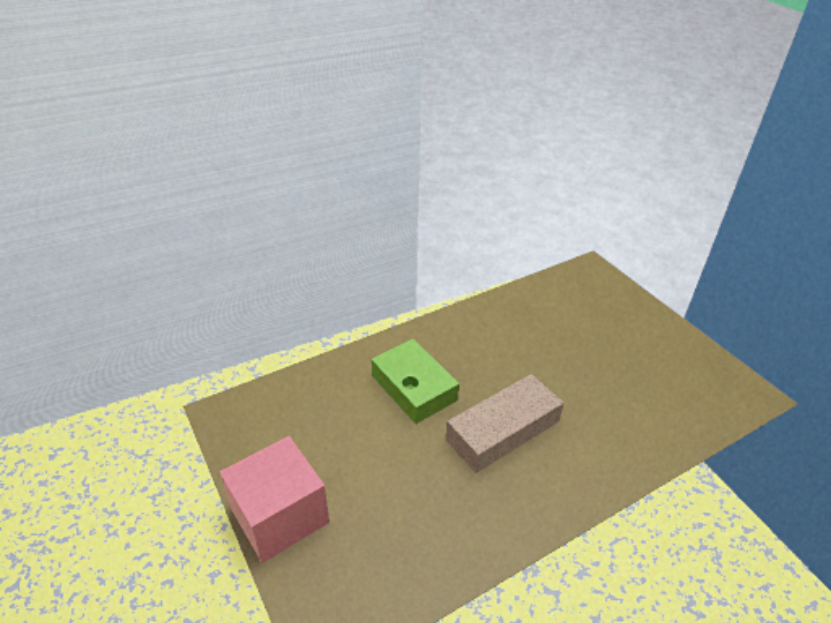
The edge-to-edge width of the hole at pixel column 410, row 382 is 1.7 cm.
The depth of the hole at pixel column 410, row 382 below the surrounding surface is 1.3 cm.
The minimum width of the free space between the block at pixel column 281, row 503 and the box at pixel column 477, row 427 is 13.2 cm.
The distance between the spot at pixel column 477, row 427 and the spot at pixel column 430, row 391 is 6.2 cm.
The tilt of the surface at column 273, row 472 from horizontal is 0 degrees.
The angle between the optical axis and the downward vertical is 49 degrees.
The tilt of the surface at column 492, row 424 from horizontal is 0 degrees.
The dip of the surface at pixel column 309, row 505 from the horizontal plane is 89 degrees.
